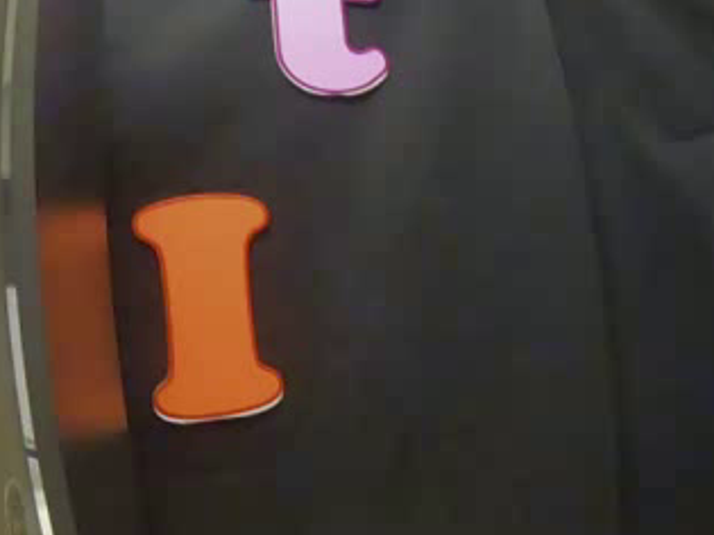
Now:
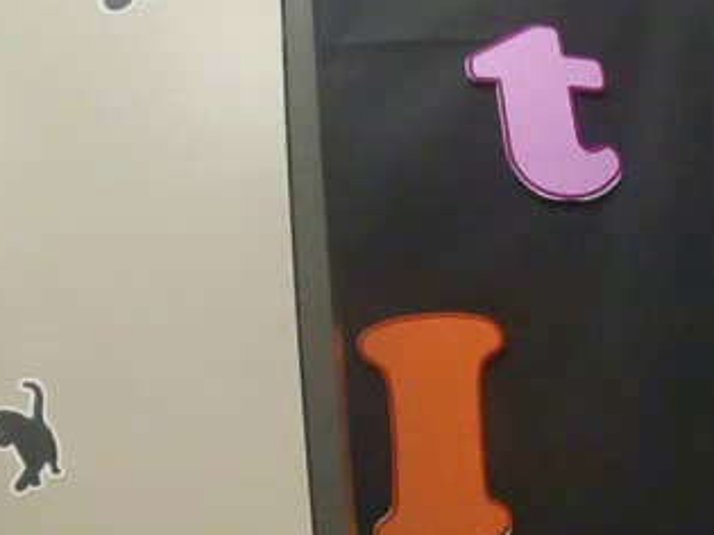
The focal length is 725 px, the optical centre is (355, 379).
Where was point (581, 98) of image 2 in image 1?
[352, 8]
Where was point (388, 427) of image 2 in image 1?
[162, 299]
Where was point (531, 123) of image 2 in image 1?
[302, 30]
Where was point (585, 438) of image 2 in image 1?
[353, 316]
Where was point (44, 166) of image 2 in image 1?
out of view
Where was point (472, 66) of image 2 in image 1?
out of view
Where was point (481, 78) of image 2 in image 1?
out of view
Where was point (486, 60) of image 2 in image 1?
out of view
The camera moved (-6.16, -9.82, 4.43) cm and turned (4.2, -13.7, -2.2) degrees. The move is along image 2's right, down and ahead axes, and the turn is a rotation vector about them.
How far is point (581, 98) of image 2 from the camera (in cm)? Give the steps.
Match in image 1: (352, 8)
Lens distortion: too large to triangulate
Depth by eye ≈ 83.9 cm
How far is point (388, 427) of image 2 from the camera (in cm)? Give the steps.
Match in image 1: (162, 299)
Lens distortion: too large to triangulate
Depth by eye ≈ 79.8 cm
